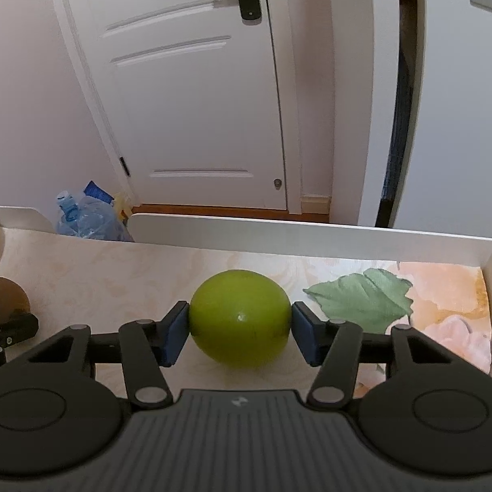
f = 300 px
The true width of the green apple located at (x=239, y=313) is 1.7 in.
